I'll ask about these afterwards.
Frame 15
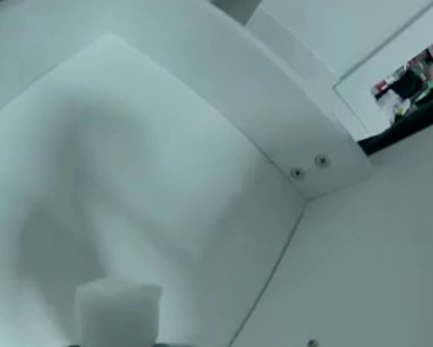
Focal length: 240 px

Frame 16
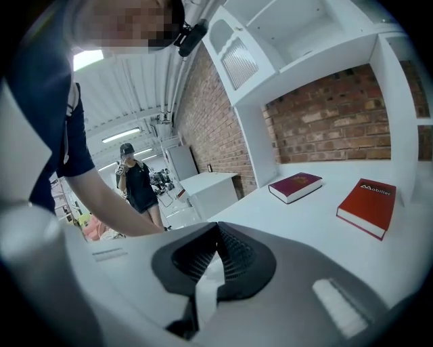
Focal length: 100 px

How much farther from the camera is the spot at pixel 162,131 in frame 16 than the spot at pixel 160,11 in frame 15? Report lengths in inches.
127.0
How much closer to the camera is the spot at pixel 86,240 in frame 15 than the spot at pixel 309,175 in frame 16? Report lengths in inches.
10.5
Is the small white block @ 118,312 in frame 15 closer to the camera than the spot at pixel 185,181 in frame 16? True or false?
true
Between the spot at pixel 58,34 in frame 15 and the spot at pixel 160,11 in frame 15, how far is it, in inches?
3.7
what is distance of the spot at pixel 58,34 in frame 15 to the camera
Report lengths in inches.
6.6
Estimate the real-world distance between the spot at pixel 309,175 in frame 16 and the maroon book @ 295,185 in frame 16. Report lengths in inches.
4.7
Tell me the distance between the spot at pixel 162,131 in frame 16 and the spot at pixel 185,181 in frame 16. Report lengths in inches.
112.2
